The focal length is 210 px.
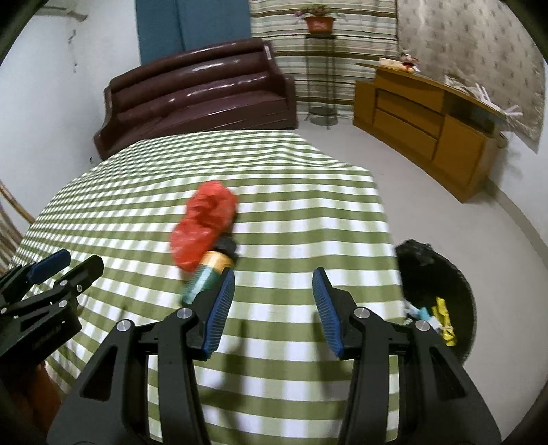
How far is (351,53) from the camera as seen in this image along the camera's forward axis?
4.860 ft

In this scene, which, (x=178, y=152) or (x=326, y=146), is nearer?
(x=178, y=152)

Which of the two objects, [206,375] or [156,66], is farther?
[156,66]

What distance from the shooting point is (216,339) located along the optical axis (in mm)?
71

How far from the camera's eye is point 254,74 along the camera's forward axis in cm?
181.1

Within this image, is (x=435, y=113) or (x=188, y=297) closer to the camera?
(x=188, y=297)

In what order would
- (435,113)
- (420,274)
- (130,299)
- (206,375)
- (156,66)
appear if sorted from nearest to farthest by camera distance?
(206,375) → (130,299) → (420,274) → (435,113) → (156,66)

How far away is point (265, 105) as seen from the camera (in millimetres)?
1603

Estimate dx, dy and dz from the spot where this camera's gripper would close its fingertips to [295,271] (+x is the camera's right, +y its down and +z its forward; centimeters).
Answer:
(1.6, 0.4, 3.7)

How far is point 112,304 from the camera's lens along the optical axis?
151 mm

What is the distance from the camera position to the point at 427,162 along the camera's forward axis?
1.17 m

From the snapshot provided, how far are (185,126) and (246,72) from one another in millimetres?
957

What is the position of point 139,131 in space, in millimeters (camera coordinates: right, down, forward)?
(-1152, -772, 1430)

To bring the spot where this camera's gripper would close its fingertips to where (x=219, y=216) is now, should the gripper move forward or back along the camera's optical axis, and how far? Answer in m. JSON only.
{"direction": "forward", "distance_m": 0.050}

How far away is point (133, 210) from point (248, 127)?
5.379 ft

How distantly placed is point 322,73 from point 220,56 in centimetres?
105.9

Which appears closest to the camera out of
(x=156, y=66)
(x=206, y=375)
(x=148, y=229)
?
(x=206, y=375)

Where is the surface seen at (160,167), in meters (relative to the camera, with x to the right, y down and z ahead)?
(-0.220, -0.106, 0.360)

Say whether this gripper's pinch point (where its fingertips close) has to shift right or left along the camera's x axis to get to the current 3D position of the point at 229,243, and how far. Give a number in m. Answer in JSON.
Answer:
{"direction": "left", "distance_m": 0.038}

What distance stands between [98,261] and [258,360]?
0.471 feet

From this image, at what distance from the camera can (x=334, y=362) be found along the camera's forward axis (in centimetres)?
11.0

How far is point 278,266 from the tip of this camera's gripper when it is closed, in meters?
0.04

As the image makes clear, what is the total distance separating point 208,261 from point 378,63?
2.35 meters

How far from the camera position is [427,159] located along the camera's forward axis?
3.816 feet

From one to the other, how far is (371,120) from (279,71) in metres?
0.98

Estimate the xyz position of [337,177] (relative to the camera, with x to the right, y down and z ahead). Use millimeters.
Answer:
(79, -56, 251)

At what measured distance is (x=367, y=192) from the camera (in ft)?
0.74
